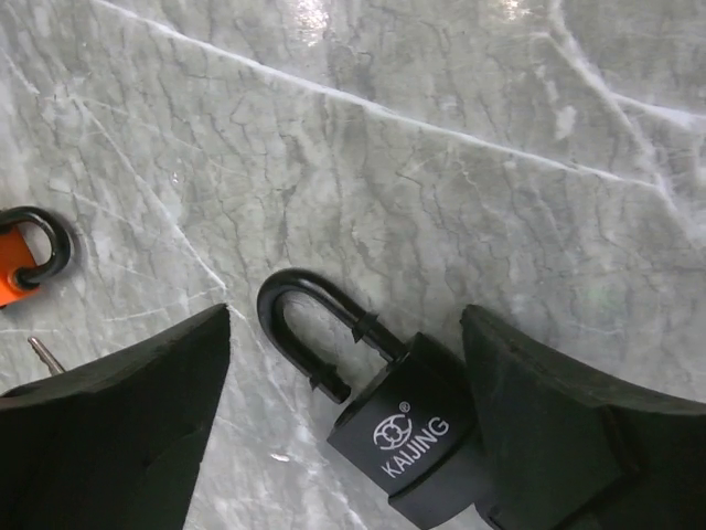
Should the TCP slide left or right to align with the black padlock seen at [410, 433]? Right
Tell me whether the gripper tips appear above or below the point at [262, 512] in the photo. Above
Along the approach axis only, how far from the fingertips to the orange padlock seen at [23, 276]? 0.033 m
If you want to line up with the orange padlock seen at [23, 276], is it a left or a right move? Left
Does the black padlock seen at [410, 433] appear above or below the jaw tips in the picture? Below
